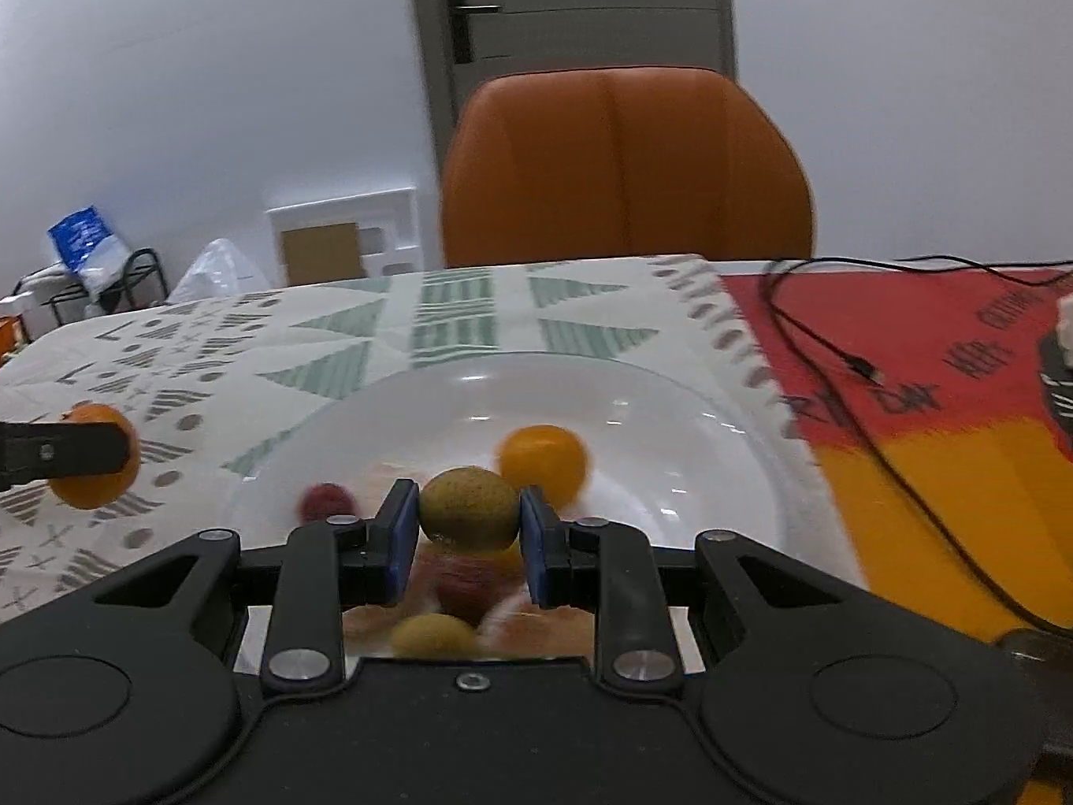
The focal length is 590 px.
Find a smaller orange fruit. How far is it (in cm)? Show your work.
Position in the image: (541, 454)
Edge pixels: (505, 440), (585, 481)
Apparent span = sqrt((585 - 505)^2 + (481 - 440)^2) = 90 px
Physical span ≈ 3.7 cm
Distance = focal length * physical span / apparent span = 590 * 3.7 / 90 = 24.3 cm
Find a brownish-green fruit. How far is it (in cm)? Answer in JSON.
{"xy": [466, 504], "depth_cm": 12.6}
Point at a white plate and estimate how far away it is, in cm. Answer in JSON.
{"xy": [677, 469], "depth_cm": 23.0}
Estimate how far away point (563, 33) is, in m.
1.432
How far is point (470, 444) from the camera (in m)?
0.279
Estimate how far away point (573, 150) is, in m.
0.702
